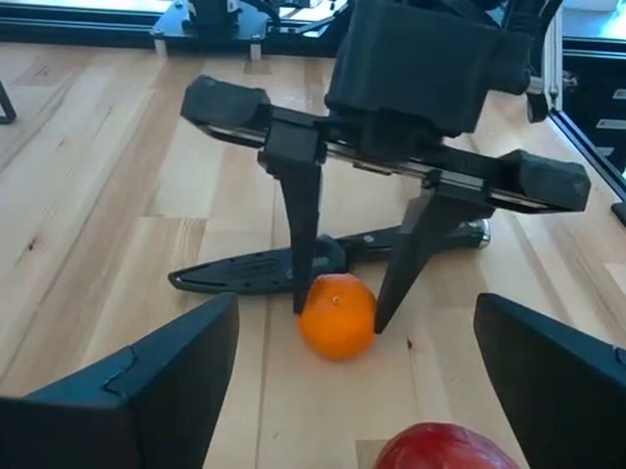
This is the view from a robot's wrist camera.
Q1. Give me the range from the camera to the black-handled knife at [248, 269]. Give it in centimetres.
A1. Approximately 24 centimetres.

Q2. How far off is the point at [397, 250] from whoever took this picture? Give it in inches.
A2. Roughly 8 inches.

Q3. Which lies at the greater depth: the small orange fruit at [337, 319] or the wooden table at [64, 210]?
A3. The wooden table is further away.

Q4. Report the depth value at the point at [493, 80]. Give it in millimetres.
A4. It's 133 millimetres away.

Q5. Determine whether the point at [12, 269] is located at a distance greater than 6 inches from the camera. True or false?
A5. True

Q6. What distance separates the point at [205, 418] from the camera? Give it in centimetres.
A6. 8 centimetres, roughly.

